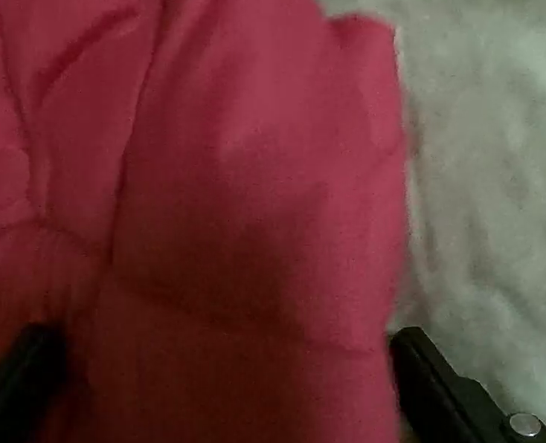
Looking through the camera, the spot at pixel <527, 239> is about 9.1 cm away.
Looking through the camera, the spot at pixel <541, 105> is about 9.3 cm away.
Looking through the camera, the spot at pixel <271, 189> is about 8.2 cm away.
